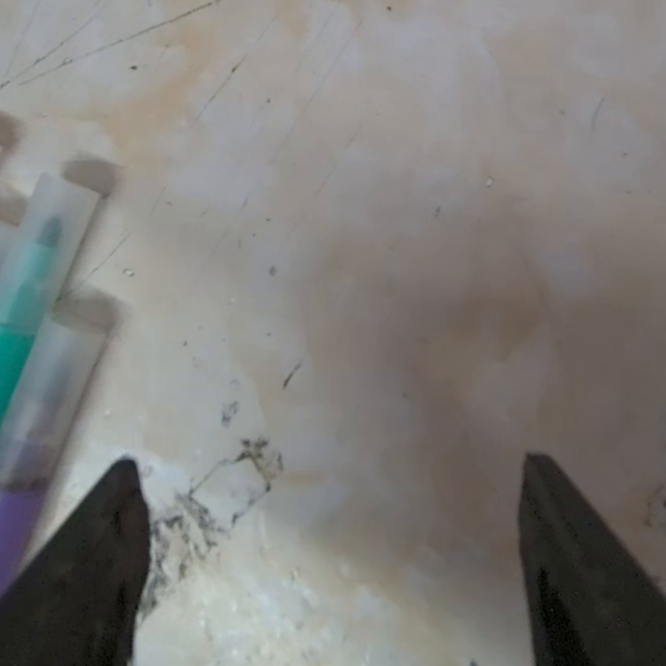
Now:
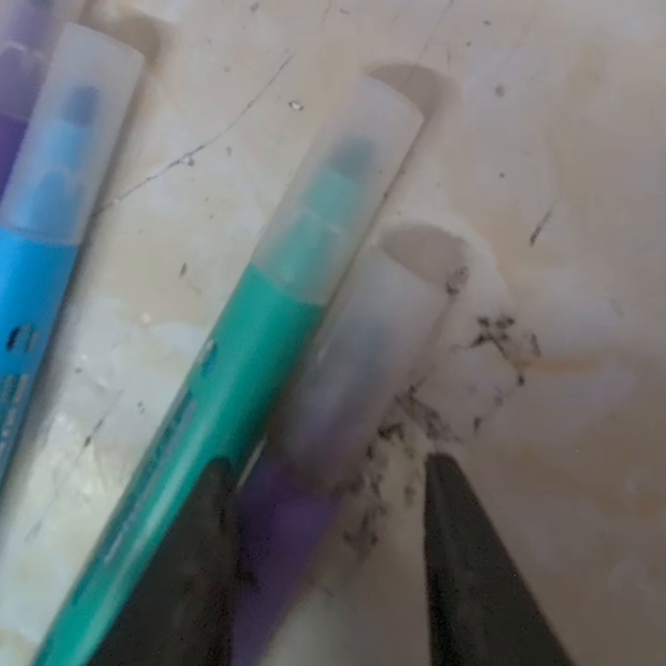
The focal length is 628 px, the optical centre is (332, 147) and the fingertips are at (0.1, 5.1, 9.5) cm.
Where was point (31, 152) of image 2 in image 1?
out of view
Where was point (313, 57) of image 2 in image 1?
[144, 236]
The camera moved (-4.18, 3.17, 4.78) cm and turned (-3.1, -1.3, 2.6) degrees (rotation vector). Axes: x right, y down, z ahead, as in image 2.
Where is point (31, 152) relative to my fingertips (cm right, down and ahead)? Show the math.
In image 1: out of view, so can't triangulate
Depth by eye ≈ 11.3 cm
Right of the camera = (x - centre x) · depth / focal length = (31 - 332) · 11.3 / 628 = -5.4 cm
Down from the camera = (y - centre y) · depth / focal length = (152 - 147) · 11.3 / 628 = 0.1 cm
Offset = (right, down, depth) - fingertips = (-5.4, 0.1, 11.3) - (0.1, 5.1, 9.5) = (-5.5, -5.0, 1.8) cm
Between the fingers? no
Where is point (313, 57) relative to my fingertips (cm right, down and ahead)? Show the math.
In image 1: (144, 236)
Lens distortion: small, but non-square pixels can throw off triangulation
Depth by eye ≈ 12.1 cm
Right of the camera = (x - centre x) · depth / focal length = (313 - 332) · 12.1 / 628 = -0.4 cm
Down from the camera = (y - centre y) · depth / focal length = (57 - 147) · 12.1 / 628 = -1.7 cm
Offset = (right, down, depth) - fingertips = (-0.4, -1.7, 12.1) - (0.1, 5.1, 9.5) = (-0.5, -6.8, 2.6) cm
Between the fingers? no
